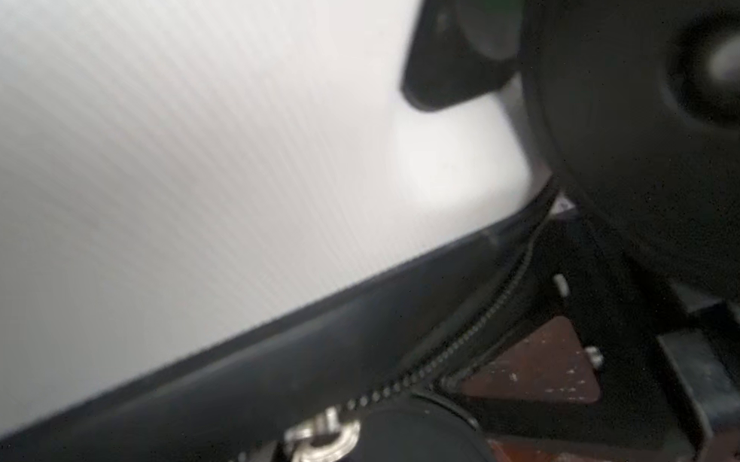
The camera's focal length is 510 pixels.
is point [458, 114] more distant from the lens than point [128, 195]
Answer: Yes.
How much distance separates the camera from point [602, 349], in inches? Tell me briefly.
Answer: 6.0 inches.
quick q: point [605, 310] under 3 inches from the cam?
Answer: No.
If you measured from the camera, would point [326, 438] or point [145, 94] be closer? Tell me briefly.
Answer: Closer: point [145, 94]
